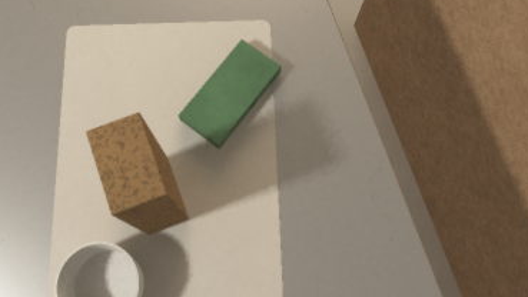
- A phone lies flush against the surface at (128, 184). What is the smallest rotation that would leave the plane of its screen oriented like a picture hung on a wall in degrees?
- About 90 deg
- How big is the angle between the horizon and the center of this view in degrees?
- About 76 deg
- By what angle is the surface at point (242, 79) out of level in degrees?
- About 0 deg
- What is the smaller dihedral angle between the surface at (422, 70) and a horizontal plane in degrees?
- About 90 deg
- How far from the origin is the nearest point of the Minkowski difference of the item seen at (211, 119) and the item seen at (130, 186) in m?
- About 0.044 m
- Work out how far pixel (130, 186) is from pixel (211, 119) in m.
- About 0.203 m
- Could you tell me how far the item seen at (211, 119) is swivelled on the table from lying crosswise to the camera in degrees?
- About 53 deg
